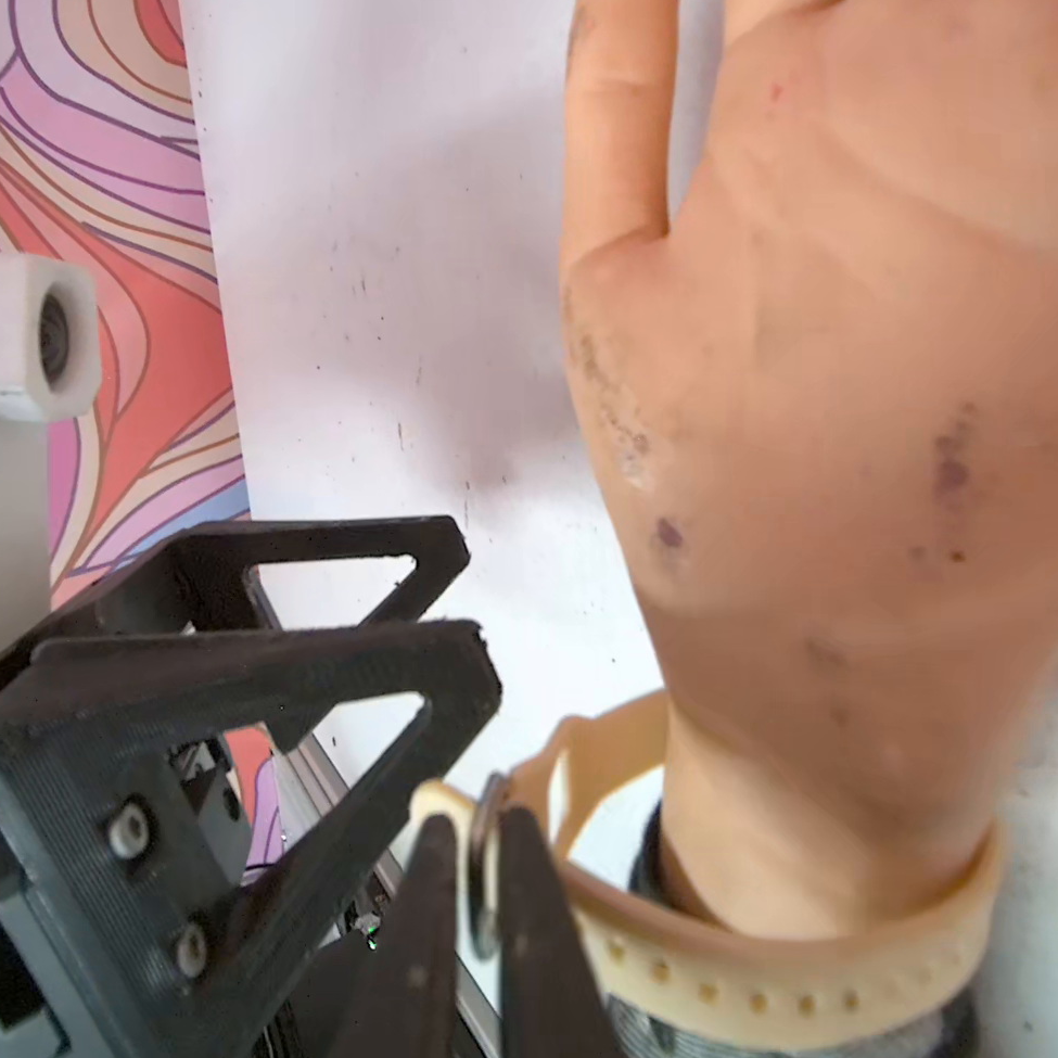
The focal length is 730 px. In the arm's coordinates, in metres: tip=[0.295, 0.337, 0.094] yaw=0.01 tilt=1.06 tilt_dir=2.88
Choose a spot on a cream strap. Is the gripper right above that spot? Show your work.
Cream strap: at (766, 994)
Spot straight below the gripper: (721, 750)
Gap right in the picture ≈ 0.022 m
Gap up in the picture ≈ -0.016 m
Picture right, in the arm's axes = (cos(yaw), sin(yaw)) = (cos(0.01), sin(0.01)) = (1.000, 0.010)
Picture up, in the arm's axes = (-sin(yaw), cos(yaw)) = (-0.010, 1.000)
Move = gap right · picture right + gap up · picture up = 0.022 · (1.000, 0.010) + (-0.016) · (-0.010, 1.000) = (0.022, -0.016) m
Target = tip + move = (0.295, 0.337) + (0.022, -0.016) = (0.317, 0.321) m
Length of the move = √(0.022² + (-0.016)²) = 0.027 m
Lined up (within 0.02 m)? 0.027 ≥ 0.02, so no
